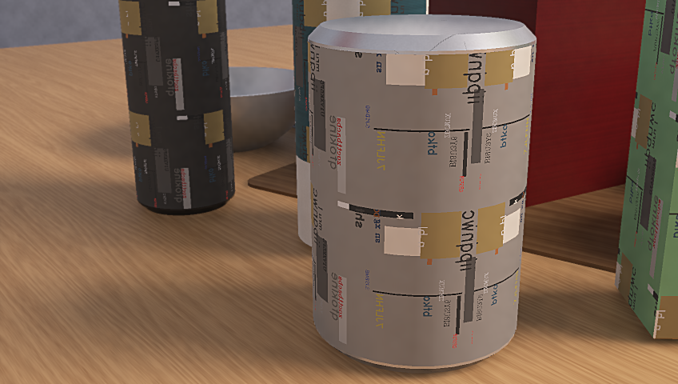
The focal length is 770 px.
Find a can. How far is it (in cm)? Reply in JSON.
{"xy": [418, 186], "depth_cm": 23.0}
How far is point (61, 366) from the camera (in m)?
0.261
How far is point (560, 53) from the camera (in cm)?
38.9
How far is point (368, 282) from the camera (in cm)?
24.5
